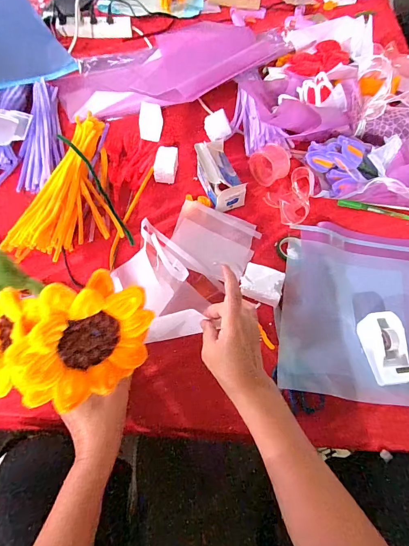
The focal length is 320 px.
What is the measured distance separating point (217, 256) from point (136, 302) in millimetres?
320

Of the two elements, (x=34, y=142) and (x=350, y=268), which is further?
(x=34, y=142)

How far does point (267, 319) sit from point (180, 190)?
12.10 inches

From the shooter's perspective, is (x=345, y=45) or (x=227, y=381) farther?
(x=345, y=45)

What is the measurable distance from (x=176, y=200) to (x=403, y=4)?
1.167 meters

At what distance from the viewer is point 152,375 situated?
49.2cm

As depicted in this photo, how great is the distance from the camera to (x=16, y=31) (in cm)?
76.1

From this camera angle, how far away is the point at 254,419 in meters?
0.378

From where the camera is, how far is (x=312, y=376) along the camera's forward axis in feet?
1.588

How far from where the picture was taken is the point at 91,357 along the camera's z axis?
26.9 centimetres

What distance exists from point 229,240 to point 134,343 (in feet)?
1.125

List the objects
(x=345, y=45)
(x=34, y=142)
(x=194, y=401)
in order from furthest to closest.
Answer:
(x=345, y=45) → (x=34, y=142) → (x=194, y=401)

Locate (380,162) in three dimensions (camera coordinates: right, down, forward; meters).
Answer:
(0.319, -0.201, 0.563)

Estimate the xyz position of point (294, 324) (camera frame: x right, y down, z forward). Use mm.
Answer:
(146, 83, 520)

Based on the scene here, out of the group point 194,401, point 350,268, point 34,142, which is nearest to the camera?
point 194,401

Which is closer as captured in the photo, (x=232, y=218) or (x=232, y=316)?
(x=232, y=316)

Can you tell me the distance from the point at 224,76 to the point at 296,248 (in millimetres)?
448

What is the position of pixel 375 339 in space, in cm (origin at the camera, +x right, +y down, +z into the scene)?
(26.2, 10.1, 49.1)

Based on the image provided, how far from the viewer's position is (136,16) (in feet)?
2.860

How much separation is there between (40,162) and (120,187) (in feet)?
0.538

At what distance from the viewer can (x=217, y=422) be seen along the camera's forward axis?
0.461 m

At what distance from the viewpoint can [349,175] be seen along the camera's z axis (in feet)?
1.898

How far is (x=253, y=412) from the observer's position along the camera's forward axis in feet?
1.244
